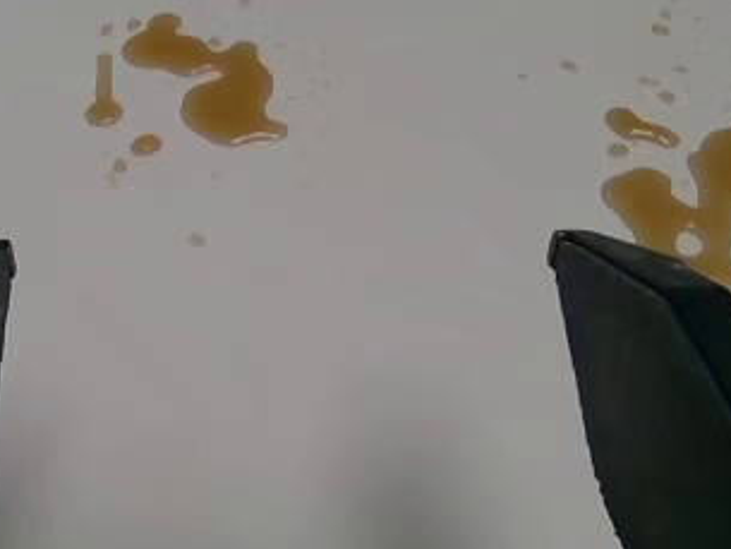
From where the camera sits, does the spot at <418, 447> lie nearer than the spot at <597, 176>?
yes

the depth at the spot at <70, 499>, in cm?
approximately 17.1 cm

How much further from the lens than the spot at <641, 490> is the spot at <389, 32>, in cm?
approximately 17.2 cm

